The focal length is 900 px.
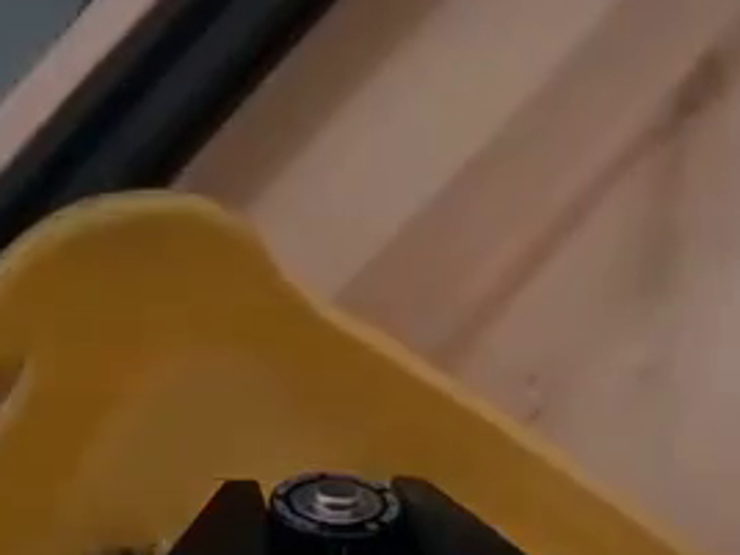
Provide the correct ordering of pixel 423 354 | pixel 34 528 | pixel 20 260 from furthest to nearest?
pixel 423 354
pixel 34 528
pixel 20 260

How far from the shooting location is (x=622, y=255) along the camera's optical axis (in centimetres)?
17.4

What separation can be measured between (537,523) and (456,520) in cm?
6.6

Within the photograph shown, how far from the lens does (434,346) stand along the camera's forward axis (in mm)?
171

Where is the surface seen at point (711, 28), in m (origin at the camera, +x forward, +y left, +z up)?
(0.183, -0.063, 0.046)

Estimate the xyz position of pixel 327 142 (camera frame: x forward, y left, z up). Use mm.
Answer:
(181, 9, 26)

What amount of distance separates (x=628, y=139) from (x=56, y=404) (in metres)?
0.115

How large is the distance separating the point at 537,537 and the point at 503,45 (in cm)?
9.3

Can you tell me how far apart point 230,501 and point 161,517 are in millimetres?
71

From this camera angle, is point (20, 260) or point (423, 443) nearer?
point (20, 260)

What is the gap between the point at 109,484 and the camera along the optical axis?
6.21 inches

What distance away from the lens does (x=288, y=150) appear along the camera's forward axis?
0.592ft

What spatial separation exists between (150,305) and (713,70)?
11.5 centimetres

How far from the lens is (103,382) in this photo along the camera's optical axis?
14.6cm

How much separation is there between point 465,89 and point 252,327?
6.8 centimetres

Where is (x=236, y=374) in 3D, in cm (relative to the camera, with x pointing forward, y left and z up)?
(15.7, 2.4, -1.7)

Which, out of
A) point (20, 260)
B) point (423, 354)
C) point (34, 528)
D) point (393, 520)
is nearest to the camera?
point (393, 520)

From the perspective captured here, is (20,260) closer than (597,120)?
Yes

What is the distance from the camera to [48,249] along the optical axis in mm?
118

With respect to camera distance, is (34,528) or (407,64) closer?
(34,528)

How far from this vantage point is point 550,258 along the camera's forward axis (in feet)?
0.572

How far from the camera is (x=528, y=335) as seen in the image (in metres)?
0.171

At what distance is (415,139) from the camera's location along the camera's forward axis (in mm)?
180
